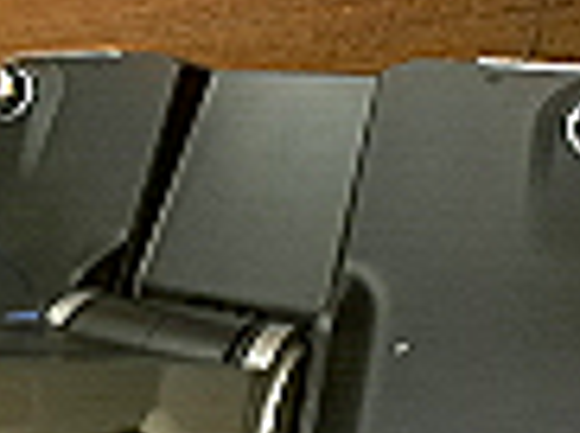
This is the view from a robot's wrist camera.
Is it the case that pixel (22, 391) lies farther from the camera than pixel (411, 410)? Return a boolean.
False
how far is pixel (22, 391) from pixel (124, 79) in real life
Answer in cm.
41.7 centimeters.
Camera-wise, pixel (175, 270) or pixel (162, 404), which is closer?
Pixel (162, 404).
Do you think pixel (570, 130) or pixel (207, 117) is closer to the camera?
Pixel (570, 130).
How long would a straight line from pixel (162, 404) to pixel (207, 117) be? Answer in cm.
34.8 centimeters.
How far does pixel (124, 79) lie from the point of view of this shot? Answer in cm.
56.7 centimeters.
